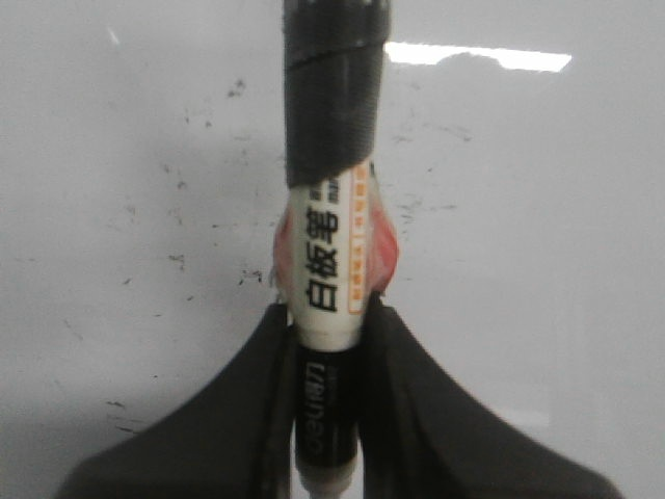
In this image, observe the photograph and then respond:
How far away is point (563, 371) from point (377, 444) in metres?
0.133

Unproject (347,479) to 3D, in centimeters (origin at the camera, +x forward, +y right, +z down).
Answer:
(11.0, 0.3, 5.4)

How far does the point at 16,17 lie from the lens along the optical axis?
0.168 metres

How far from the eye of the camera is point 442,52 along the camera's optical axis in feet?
0.554

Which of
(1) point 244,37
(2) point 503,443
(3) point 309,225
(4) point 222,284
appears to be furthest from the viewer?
(4) point 222,284

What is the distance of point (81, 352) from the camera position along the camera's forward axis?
0.650 ft

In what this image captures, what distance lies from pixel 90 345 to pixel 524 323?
16.5 centimetres

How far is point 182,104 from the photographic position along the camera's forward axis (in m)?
0.174

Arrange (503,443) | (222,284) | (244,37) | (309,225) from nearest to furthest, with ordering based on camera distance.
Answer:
(503,443)
(309,225)
(244,37)
(222,284)

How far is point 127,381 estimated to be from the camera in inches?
7.91

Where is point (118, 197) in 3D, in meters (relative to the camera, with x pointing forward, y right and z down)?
(0.182, -0.076, -0.011)

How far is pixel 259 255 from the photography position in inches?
7.35

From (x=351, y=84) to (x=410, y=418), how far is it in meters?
0.051

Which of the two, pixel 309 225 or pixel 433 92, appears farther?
pixel 433 92

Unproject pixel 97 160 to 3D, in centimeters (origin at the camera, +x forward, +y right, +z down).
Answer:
(17.9, -8.3, -2.3)

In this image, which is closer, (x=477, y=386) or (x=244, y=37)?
(x=244, y=37)

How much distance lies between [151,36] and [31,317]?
114mm

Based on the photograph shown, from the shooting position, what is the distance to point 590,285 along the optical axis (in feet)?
0.613

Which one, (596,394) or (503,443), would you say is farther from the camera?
(596,394)

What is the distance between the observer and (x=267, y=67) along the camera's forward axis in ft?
0.559

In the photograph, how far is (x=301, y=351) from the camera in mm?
103

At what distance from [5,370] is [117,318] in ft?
0.169

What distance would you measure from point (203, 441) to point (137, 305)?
0.467ft
